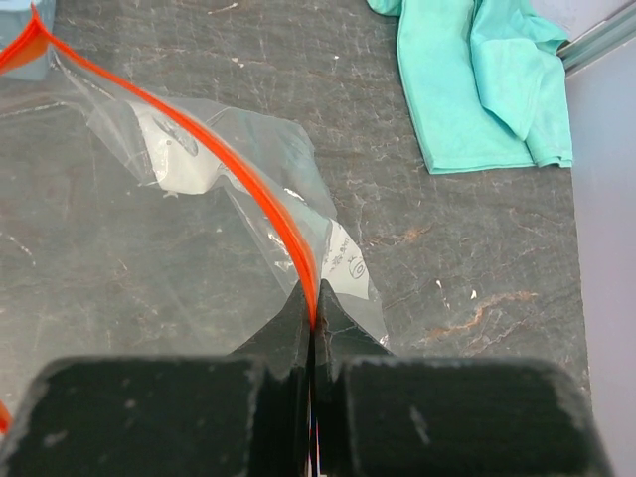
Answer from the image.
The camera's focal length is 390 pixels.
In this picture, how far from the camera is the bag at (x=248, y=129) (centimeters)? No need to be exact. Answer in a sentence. In camera coordinates, the bag at (x=248, y=129) has a depth of 34 cm.
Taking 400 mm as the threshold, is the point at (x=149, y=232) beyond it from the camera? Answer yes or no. no
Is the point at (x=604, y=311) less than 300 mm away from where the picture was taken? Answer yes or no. no
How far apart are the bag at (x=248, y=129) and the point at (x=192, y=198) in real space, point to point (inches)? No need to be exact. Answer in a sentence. Taking depth into account, the bag at (x=248, y=129) and the point at (x=192, y=198) are 3 in apart.
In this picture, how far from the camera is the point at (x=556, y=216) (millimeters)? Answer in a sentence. From the viewpoint of this photo, the point at (x=556, y=216) is 500 mm away.
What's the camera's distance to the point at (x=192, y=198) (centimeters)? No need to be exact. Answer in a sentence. The range from the camera to the point at (x=192, y=198) is 31 cm.
